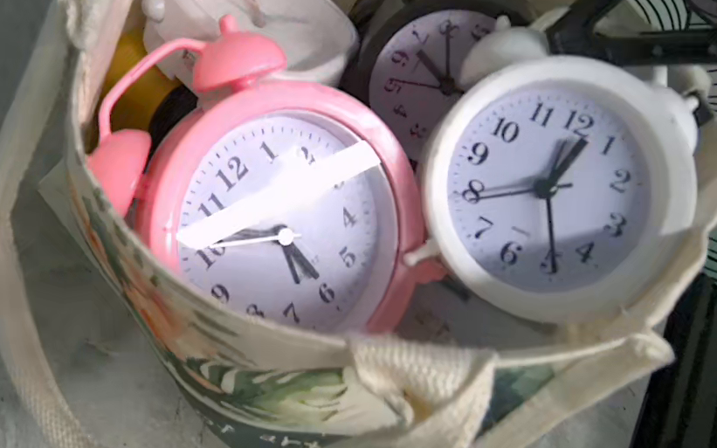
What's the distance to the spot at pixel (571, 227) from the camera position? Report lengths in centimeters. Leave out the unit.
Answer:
24.0
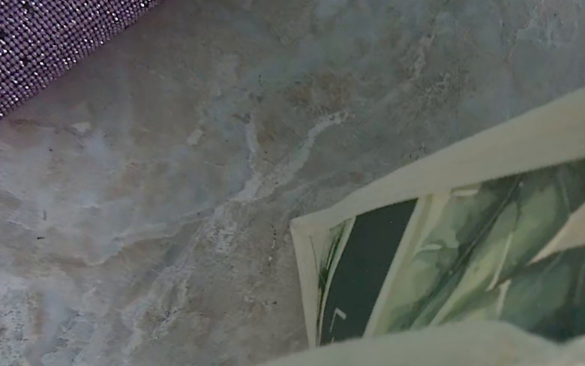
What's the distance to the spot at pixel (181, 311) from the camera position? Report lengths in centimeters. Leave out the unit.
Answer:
29.3
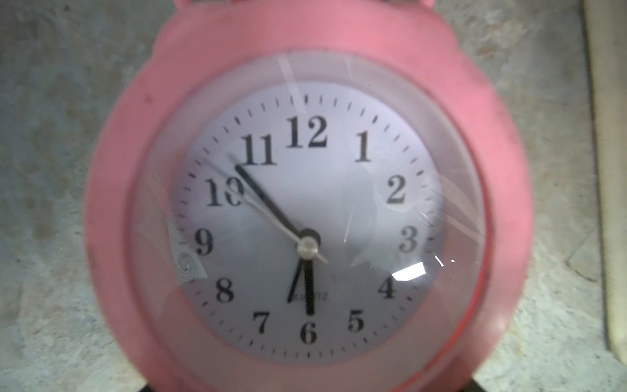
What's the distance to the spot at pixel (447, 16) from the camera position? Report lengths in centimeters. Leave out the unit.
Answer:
7.8
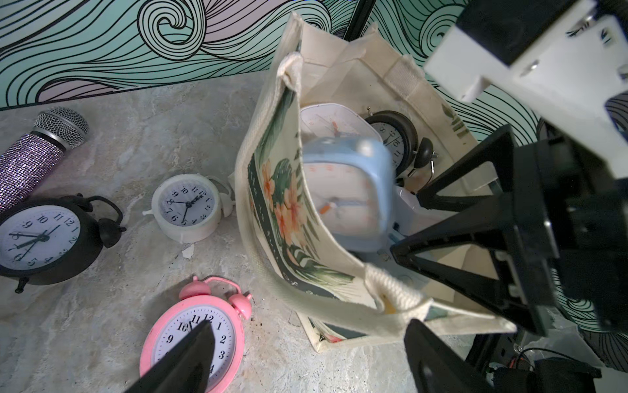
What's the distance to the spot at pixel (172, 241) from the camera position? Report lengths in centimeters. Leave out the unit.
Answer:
31.9
